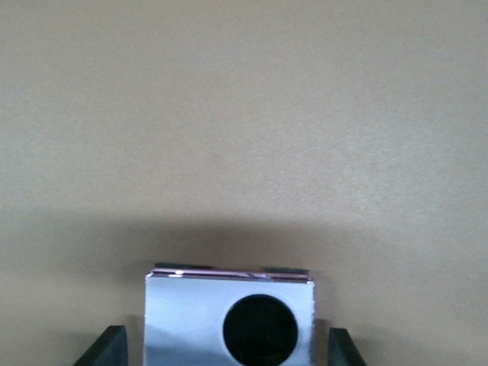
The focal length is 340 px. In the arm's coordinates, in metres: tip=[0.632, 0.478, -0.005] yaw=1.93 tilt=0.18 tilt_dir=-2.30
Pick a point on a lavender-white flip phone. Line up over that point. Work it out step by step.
Lavender-white flip phone: at (226, 352)
Spot straight below the gripper: (230, 335)
Offset right in the picture ~ 0.001 m
Offset up in the picture ~ 0.001 m
Picture right, in the arm's axes = (cos(yaw), sin(yaw)) = (cos(1.93), sin(1.93)) = (-0.352, 0.936)
Picture up, in the arm's axes = (-sin(yaw), cos(yaw)) = (-0.936, -0.352)
Move = offset right * picture right + offset up * picture up = 0.001 * (-0.352, 0.936) + 0.001 * (-0.936, -0.352) = (-0.001, 0.001) m
Target = tip + move = (0.632, 0.478) + (-0.001, 0.001) = (0.631, 0.479) m
Length of the move = sqrt((-0.001)**2 + 0.001**2) = 0.001 m
Lined up before moving (within 0.02 m)? 0.001 < 0.02, so yes
